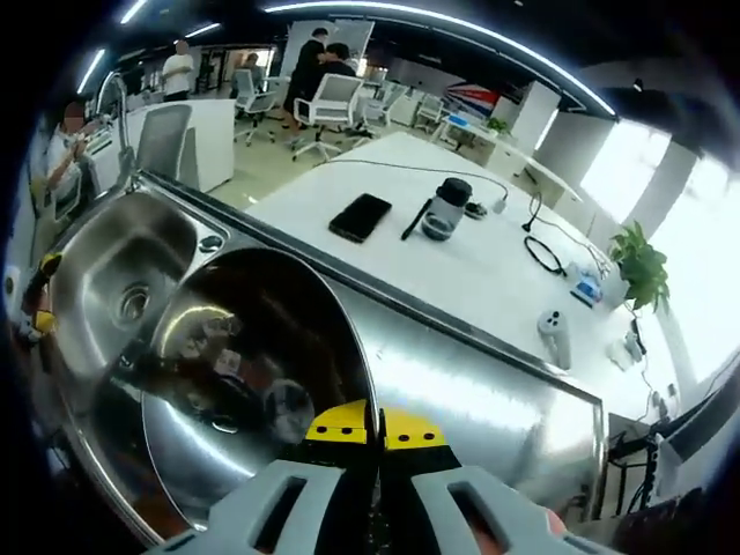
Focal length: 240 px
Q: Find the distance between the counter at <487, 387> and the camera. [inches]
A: Approximately 10.1 inches
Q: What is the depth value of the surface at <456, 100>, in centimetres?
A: Approximately 385.3 centimetres
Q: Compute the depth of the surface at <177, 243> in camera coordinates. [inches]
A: Approximately 10.8 inches
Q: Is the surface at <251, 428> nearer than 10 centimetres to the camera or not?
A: Nope
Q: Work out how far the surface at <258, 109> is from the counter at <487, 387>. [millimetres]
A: Approximately 3208 millimetres
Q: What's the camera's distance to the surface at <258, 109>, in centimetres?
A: Approximately 202.7 centimetres
